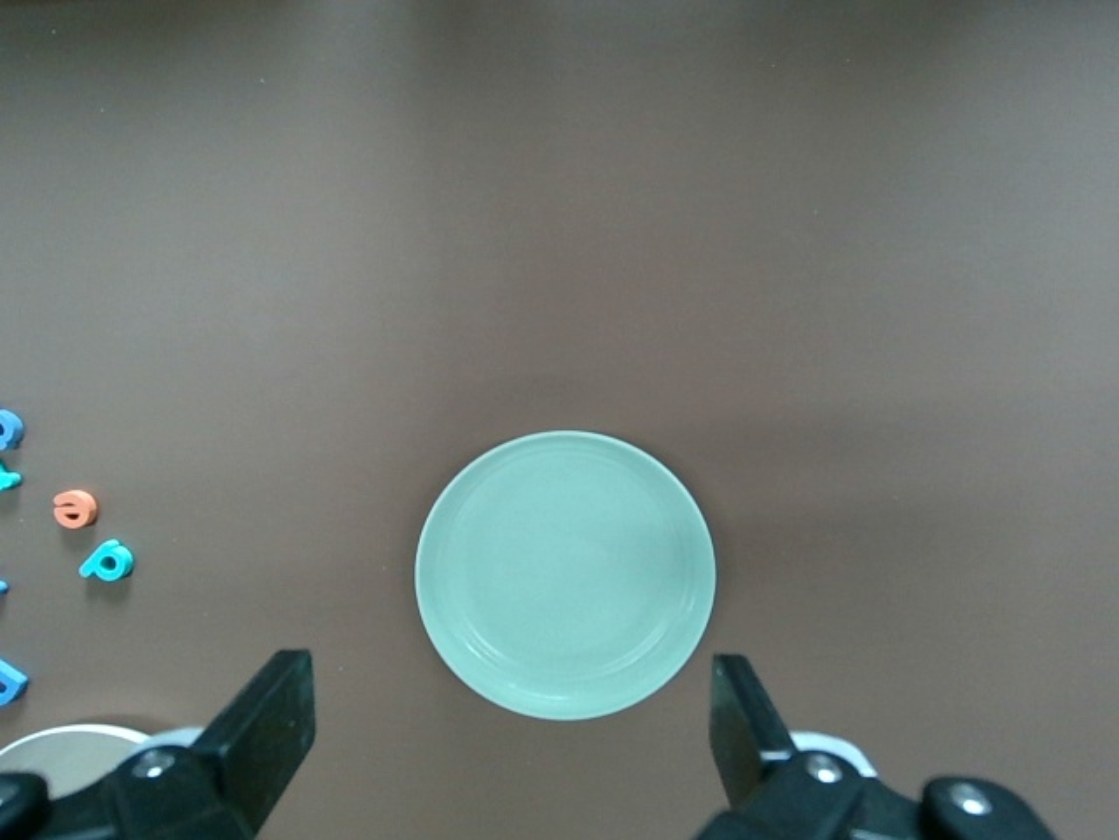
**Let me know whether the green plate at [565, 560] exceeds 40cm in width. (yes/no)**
No

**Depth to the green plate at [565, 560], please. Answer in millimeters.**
468mm

